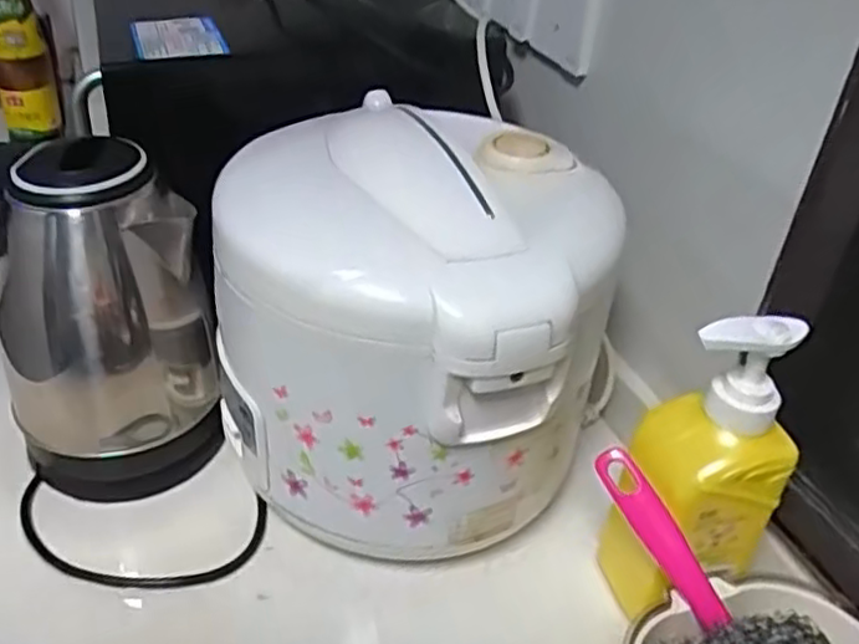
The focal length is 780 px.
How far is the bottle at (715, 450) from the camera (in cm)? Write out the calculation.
Opposite edges: (773, 316), (636, 621)
Physical size ~ 19.8 cm
Size in pixels = sqrt((773 - 636)**2 + (621 - 316)**2) = 334 px
Distance from the camera = focal length * physical size / size in pixels = 780 * 19.8 / 334 = 46.2 cm
